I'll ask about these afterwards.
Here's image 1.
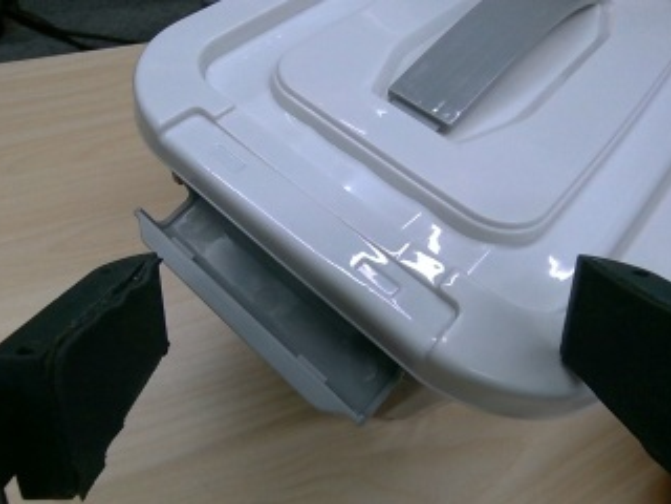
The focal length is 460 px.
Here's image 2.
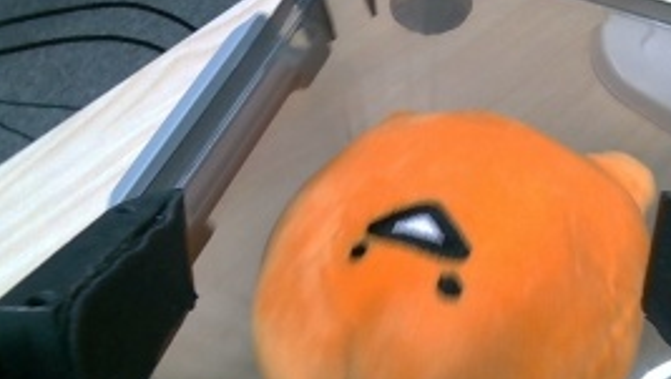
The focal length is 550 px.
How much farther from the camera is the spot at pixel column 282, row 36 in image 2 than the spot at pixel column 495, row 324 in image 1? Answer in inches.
2.7 inches
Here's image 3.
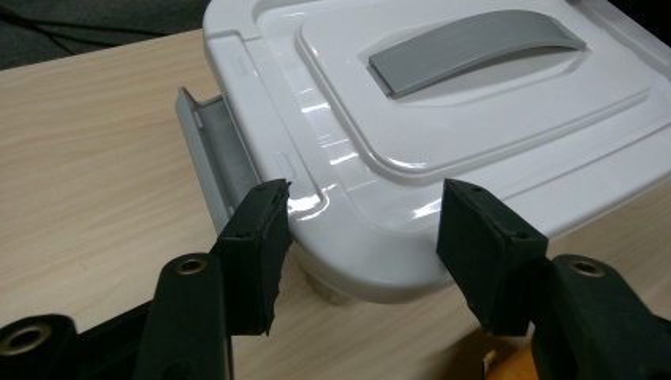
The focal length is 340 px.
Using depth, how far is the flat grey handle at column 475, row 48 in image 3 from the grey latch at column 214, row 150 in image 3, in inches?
5.8 inches
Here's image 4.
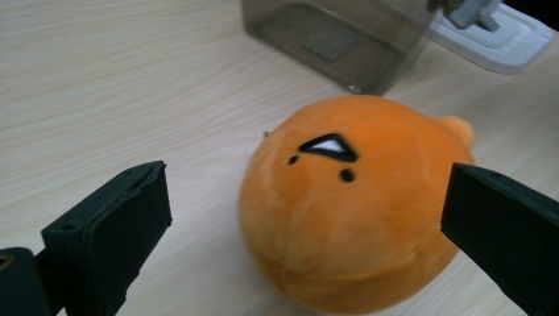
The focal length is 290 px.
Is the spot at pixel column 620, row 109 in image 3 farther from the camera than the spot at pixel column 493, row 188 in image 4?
yes
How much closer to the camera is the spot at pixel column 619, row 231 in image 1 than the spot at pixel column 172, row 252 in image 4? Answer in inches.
3.1 inches
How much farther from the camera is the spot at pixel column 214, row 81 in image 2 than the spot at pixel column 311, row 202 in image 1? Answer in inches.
1.9 inches
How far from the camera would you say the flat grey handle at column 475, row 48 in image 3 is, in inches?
7.3 inches
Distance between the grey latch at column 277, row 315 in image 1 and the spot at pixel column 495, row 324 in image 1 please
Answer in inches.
2.3 inches
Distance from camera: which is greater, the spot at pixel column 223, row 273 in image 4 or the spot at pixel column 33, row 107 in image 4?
the spot at pixel column 33, row 107 in image 4
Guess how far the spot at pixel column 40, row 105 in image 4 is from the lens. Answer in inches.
10.3 inches
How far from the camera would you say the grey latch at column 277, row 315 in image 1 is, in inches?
5.1 inches
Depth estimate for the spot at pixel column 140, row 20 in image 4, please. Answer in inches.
14.0 inches
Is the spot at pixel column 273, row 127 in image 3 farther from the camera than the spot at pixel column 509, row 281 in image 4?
yes
